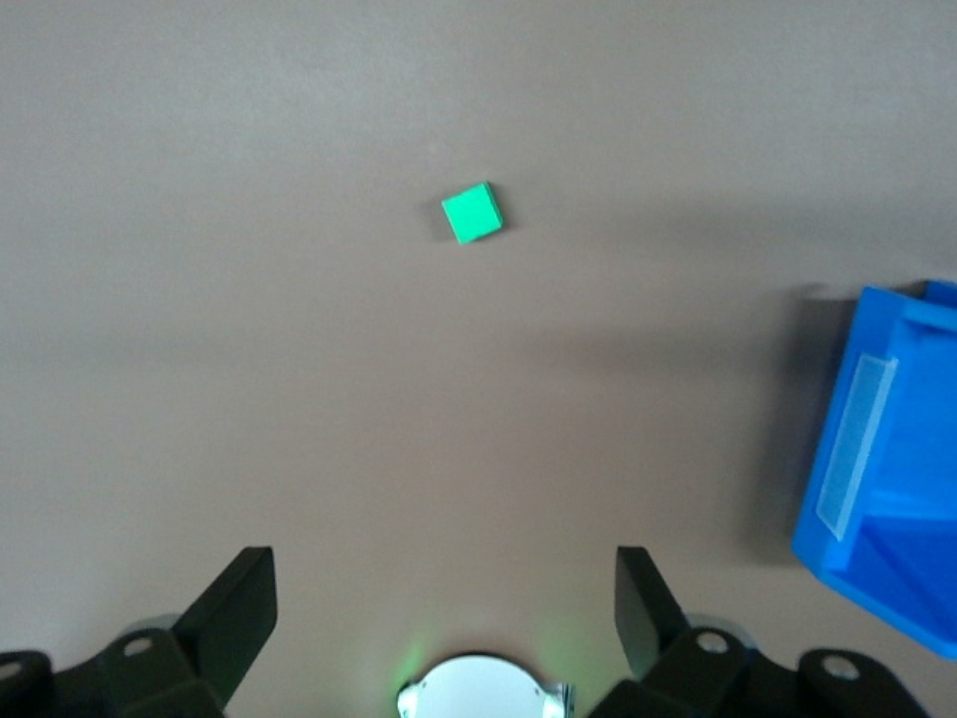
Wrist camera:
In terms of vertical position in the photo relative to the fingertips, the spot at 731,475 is further up.
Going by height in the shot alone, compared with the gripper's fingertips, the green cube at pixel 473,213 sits higher.
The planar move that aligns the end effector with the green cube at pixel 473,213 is 3 mm right and 152 mm up.
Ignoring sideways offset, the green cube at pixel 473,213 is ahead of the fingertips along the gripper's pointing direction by 287 mm.
